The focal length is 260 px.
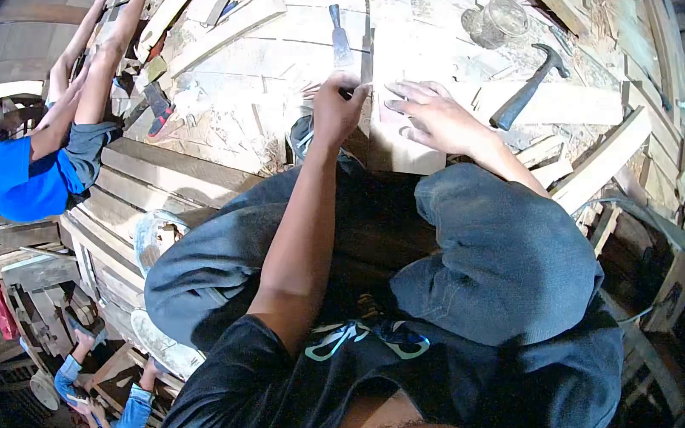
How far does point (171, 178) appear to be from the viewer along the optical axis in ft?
1.88

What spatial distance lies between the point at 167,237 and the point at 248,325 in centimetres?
36.2

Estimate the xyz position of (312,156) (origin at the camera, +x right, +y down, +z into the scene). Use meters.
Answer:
(-0.041, -0.080, 0.355)

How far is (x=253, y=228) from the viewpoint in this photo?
0.36 meters

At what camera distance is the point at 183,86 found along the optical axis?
23.54 inches

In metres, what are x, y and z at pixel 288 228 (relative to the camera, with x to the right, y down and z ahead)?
(-0.072, 0.019, 0.341)

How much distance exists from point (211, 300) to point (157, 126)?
67.2 centimetres

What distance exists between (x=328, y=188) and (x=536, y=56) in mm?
666

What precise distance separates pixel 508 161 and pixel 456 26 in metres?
0.42

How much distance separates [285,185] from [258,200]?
54mm

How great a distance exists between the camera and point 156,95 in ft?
1.95

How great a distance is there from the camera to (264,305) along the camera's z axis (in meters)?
0.29

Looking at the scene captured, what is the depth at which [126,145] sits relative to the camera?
63.5cm

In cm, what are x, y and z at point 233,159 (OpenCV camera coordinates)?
(-29.8, -14.9, 65.7)

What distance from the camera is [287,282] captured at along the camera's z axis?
31.7cm

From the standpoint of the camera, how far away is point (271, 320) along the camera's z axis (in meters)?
0.27

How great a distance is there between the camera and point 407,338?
0.27 metres

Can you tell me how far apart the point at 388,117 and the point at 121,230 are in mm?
942
